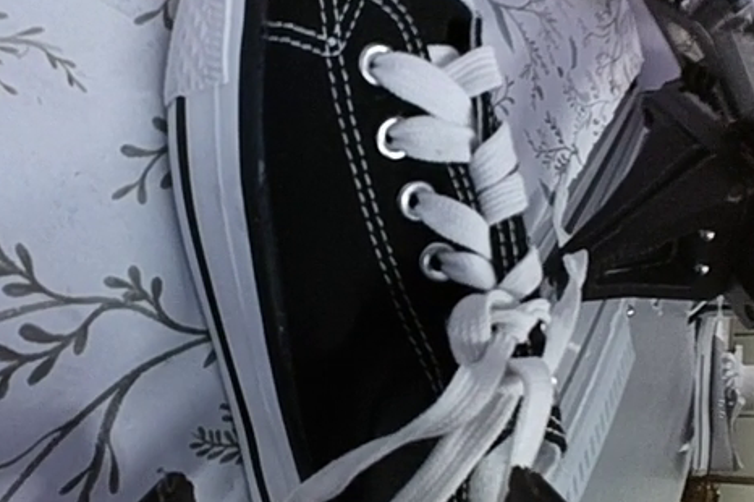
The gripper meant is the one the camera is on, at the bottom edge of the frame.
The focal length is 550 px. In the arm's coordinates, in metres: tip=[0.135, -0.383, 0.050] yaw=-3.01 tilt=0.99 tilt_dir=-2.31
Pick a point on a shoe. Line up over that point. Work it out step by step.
Shoe: at (351, 199)
Where the gripper would land: (314, 488)
Gap right in the image: about 0.015 m
Gap up in the image: about 0.060 m
Image right, in the arm's axes = (cos(yaw), sin(yaw)) = (cos(-3.01), sin(-3.01)) = (-0.991, -0.131)
Image up, in the arm's axes = (-sin(yaw), cos(yaw)) = (0.131, -0.991)
Move = gap right * image right + gap up * image up = 0.015 * (-0.991, -0.131) + 0.060 * (0.131, -0.991) = (-0.007, -0.061) m
Target = tip + move = (0.135, -0.383) + (-0.007, -0.061) = (0.128, -0.444) m
Distance to move = sqrt((-0.007)^2 + (-0.061)^2) = 0.061 m
Already lined up (within 0.02 m)? 0.061 >= 0.02, so no
